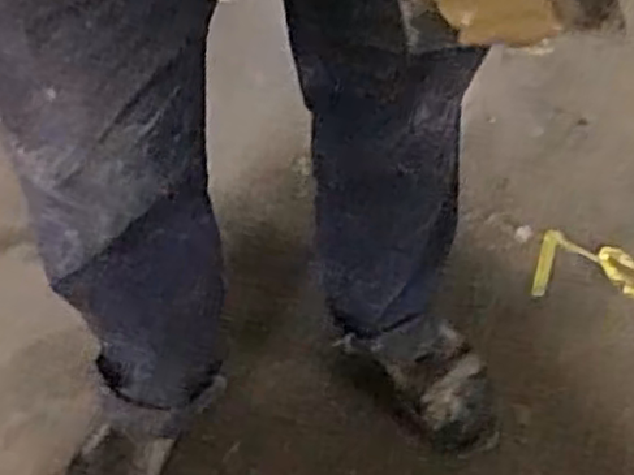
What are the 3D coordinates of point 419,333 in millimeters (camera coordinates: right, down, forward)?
(114, 106, 1048)

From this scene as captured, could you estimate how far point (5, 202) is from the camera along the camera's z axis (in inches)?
48.75

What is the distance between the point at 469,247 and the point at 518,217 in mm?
80

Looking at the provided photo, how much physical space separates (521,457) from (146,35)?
2.143 ft

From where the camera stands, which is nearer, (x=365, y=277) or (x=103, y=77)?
(x=103, y=77)

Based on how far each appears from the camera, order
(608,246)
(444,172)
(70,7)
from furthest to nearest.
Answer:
(608,246), (444,172), (70,7)

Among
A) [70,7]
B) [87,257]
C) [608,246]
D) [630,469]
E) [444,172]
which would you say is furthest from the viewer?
[608,246]

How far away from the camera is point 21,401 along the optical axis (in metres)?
1.06

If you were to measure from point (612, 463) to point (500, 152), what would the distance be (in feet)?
1.35

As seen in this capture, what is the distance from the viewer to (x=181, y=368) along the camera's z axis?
0.94m

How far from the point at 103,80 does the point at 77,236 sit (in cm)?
14.9

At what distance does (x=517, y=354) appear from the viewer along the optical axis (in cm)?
110.9

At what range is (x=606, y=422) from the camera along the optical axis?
3.477ft

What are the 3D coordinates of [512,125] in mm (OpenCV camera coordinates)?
(258, -148, 1243)

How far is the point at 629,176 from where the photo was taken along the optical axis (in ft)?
4.00

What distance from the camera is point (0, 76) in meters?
0.65

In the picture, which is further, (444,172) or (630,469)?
(630,469)

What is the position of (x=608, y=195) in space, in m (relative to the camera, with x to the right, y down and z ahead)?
(0.372, -0.054, 1.203)

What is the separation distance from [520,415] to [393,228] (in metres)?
0.32

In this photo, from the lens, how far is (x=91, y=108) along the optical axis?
2.251 ft

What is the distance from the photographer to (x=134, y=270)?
2.895 ft

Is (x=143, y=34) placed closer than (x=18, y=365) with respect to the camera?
Yes

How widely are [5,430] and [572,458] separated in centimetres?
62.4
